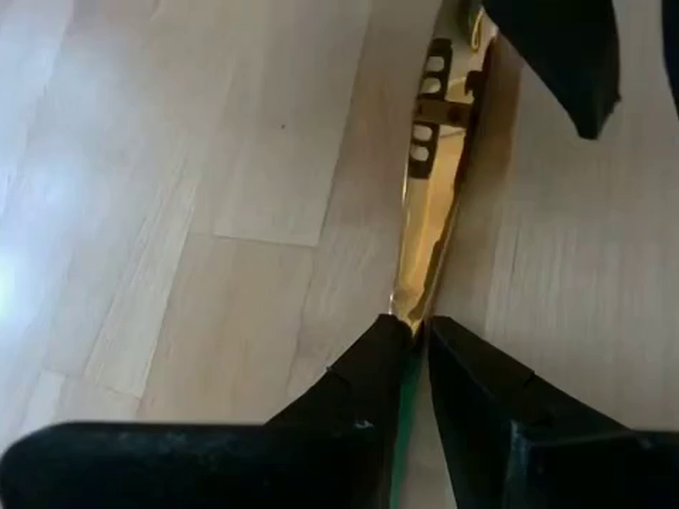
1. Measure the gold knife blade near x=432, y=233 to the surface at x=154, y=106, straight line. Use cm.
About 12.0 centimeters apart.
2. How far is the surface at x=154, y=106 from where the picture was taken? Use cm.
Roughly 17.6 centimeters from the viewpoint.
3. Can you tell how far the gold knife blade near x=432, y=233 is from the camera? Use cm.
12.2 centimeters.
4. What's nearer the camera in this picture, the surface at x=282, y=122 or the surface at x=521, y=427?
The nearer one is the surface at x=521, y=427.
